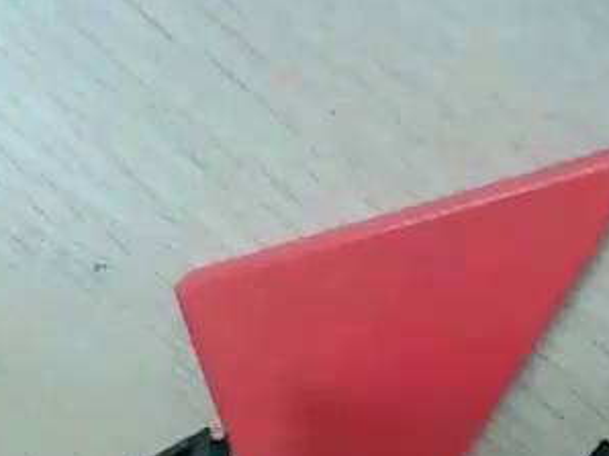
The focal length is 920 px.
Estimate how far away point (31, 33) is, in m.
0.13
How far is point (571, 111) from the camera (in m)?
0.13
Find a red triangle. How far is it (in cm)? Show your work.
Location: (364, 344)
Opposite edges: (243, 258), (489, 413)
Apparent size = √((489 - 243)² + (413 - 258)²) = 291 px
Actual size ≈ 4.4 cm
Depth = focal length · actual size / apparent size = 920 · 4.4 / 291 = 13.9 cm
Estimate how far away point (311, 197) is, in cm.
13.5
